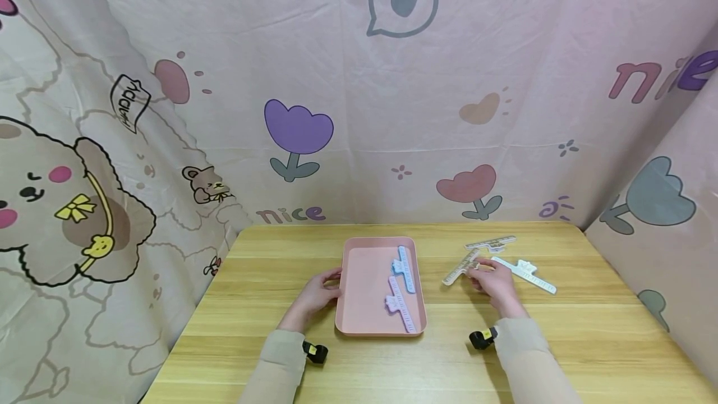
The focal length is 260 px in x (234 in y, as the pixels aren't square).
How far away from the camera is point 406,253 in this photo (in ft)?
2.269

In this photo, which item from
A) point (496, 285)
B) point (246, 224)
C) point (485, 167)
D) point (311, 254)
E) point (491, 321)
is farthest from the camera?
point (246, 224)

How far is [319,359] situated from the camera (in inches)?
18.53

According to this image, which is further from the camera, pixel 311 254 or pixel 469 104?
pixel 311 254

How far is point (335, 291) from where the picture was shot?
0.552m

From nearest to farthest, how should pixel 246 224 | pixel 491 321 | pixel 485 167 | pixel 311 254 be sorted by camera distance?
pixel 491 321, pixel 485 167, pixel 311 254, pixel 246 224

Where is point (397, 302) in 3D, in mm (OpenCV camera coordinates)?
(71, 250, 578)

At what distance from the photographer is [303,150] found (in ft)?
1.930

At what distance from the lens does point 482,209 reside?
744mm

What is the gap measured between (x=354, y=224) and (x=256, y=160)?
1.128 feet

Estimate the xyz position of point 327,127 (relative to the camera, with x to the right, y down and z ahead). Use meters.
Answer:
(-0.082, -0.172, 0.545)

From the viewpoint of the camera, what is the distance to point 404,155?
1.957 ft

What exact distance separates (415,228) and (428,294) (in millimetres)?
231

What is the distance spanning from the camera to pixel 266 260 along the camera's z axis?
0.701 metres

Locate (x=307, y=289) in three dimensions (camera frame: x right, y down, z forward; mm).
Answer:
(-116, 198, 520)

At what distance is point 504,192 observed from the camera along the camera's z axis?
0.701 meters

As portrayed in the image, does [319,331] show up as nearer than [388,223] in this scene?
Yes

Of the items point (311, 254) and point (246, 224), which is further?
point (246, 224)

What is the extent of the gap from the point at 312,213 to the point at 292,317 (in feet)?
1.147

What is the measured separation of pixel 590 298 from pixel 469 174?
400 mm

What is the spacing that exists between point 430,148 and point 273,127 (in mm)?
345

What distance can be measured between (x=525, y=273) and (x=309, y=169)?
1.932 ft

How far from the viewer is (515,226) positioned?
771 millimetres
